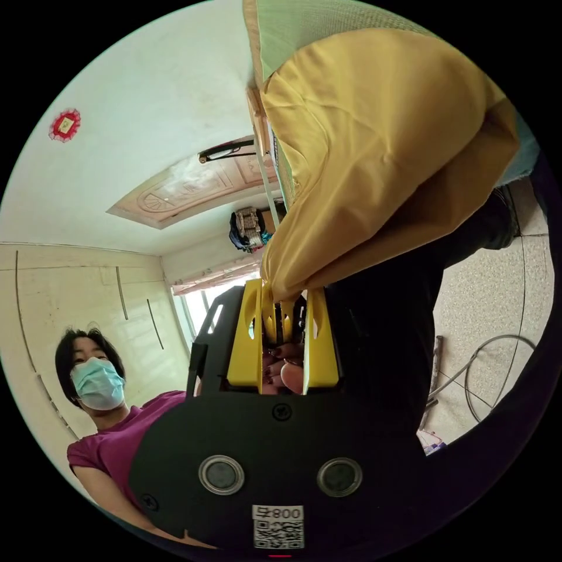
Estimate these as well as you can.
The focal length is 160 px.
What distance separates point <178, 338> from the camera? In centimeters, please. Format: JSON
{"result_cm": 321.4}
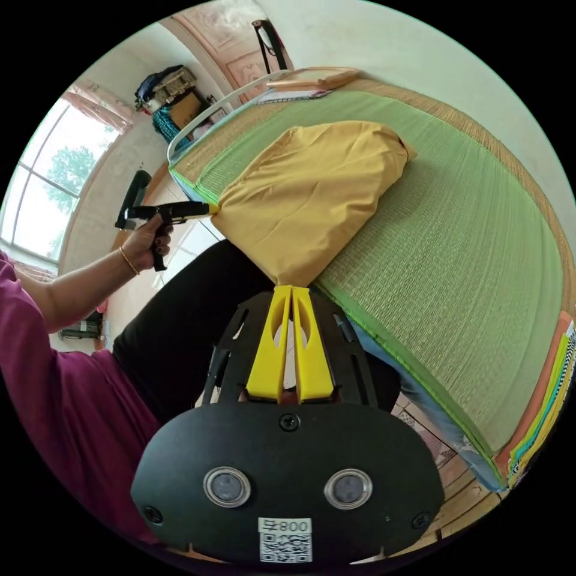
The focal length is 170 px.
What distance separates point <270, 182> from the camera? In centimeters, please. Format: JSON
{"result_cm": 25.8}
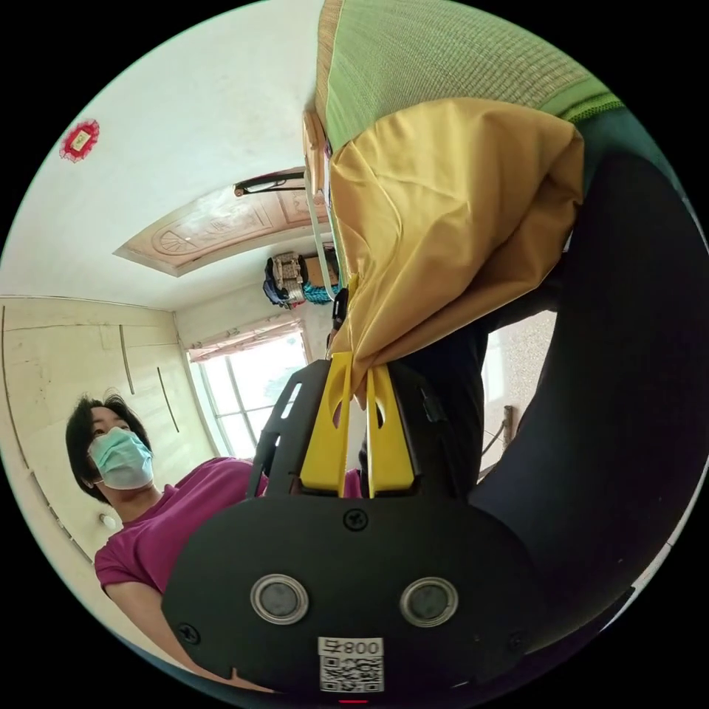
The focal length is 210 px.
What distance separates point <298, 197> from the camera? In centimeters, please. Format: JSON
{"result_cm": 131.6}
